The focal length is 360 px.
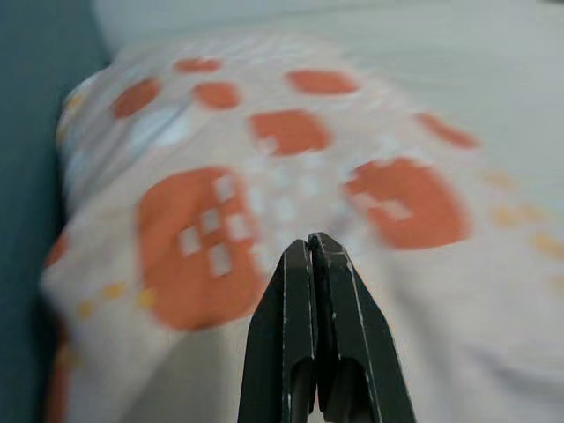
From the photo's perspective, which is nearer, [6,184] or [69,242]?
[69,242]

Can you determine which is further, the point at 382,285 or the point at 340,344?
the point at 382,285

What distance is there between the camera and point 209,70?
308 mm

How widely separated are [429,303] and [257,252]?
0.249ft

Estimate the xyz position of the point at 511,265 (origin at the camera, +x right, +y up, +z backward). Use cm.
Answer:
(10.8, -2.6, -16.9)

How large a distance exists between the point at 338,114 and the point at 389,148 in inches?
2.00

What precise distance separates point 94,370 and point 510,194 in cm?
23.4

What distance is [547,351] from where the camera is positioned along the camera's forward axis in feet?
0.455

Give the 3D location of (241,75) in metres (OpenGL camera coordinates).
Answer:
(-0.038, 0.115, -0.302)

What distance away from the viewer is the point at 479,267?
0.164 meters

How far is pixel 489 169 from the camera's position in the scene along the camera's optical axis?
0.749ft

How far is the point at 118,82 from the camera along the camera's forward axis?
0.326 m

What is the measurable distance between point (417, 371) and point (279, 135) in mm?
154

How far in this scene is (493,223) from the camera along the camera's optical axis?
0.189 metres

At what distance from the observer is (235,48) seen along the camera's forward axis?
14.56 inches

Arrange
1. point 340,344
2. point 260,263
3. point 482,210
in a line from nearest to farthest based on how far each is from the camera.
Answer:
point 340,344
point 260,263
point 482,210

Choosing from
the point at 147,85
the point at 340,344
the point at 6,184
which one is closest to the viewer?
the point at 340,344

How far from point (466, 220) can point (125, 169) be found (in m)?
0.187

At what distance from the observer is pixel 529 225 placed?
196 millimetres

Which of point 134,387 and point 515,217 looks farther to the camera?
point 515,217

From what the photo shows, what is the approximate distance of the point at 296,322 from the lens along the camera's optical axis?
0.235ft

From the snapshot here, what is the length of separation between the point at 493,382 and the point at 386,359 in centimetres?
9.2

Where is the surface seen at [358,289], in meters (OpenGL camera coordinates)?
(0.016, -0.017, -0.077)
